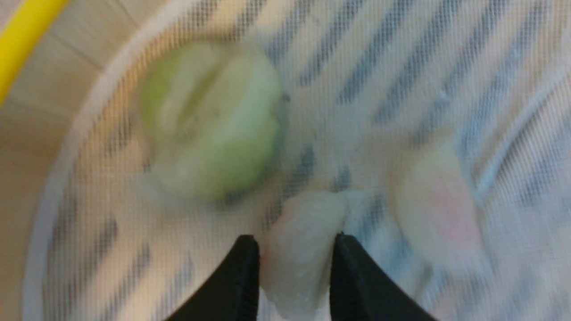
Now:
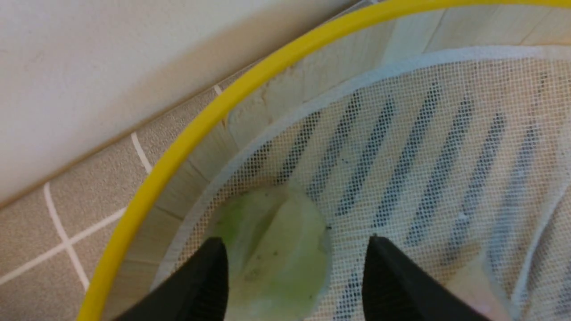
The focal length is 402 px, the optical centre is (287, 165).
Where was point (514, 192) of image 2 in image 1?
[505, 74]
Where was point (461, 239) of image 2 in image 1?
[437, 121]
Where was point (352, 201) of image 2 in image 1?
[318, 69]
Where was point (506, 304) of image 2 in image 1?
[473, 193]
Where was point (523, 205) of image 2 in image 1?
[512, 89]
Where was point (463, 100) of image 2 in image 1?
out of view
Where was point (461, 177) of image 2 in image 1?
[448, 50]
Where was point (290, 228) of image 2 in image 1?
[240, 92]
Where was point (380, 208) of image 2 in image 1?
[350, 80]
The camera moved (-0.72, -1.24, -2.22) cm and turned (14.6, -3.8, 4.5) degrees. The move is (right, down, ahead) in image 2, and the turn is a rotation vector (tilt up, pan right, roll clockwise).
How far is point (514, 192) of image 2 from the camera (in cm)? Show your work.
Same point in image 1: (505, 74)
Lens distortion: small
Corrected for the turn = (505, 74) rotated by (-14.6, 3.8, -4.5) degrees = (530, 159)
Shift in y = 159 - 192 = -33 px
Pixels from centre = 159 - 165 = -6 px
Depth = (focal length · move down - pixels from centre · move ahead) / shift = (402 · (-1.24) - (-6) · (-2.22)) / (-33) = (-498.48 - 13.32) / (-33) = -511.8 / (-33) = 15.5 cm
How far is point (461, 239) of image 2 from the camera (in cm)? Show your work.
Same point in image 1: (437, 121)
Lens distortion: small
Corrected for the turn = (437, 121) rotated by (-14.6, 3.8, -4.5) degrees = (468, 211)
Shift in y = 211 - 239 = -28 px
Pixels from centre = 211 - 165 = 46 px
Depth = (focal length · move down - pixels from centre · move ahead) / shift = (402 · (-1.24) - 46 · (-2.22)) / (-28) = (-498.48 - (-102.12)) / (-28) = -396.36 / (-28) = 14.2 cm
